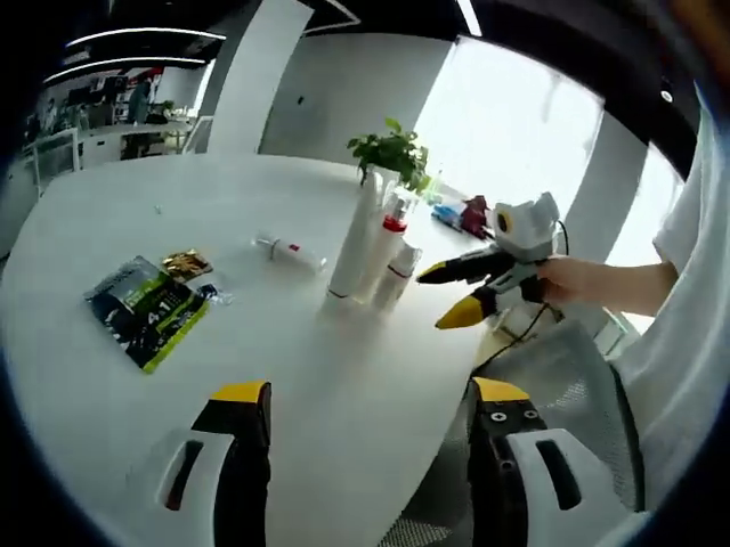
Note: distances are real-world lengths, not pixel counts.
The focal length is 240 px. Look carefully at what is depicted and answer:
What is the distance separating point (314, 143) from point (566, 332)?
3271mm

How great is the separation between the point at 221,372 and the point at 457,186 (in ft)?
8.263

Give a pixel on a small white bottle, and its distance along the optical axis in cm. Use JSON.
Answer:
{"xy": [400, 275], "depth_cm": 28.9}

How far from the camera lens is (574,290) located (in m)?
0.215

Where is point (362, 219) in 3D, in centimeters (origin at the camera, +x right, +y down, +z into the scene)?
(-0.8, -5.4, 24.0)

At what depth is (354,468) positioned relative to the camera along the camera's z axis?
152 millimetres

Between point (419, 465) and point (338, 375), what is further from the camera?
point (338, 375)

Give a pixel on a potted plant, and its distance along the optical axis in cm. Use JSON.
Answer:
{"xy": [394, 153], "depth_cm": 92.6}

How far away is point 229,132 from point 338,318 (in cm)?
284.8

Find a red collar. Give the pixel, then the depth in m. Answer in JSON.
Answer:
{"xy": [394, 226], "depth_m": 0.290}

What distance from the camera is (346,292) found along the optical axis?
29.2 cm

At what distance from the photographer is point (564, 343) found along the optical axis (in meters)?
0.211

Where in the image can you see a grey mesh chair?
(572, 376)

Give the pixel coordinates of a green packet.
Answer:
(148,308)

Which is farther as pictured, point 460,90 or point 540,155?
point 460,90

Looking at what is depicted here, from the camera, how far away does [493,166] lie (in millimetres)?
1999

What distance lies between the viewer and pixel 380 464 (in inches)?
6.36

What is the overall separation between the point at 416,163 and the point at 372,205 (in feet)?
2.689

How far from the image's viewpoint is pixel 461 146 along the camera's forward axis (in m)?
2.100

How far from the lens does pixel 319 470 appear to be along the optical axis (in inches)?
5.58

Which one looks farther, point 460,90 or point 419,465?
point 460,90

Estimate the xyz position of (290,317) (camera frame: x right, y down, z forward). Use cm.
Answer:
(-9.5, 5.4, 27.5)

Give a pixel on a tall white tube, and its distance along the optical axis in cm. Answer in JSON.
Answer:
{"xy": [355, 245], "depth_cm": 25.7}
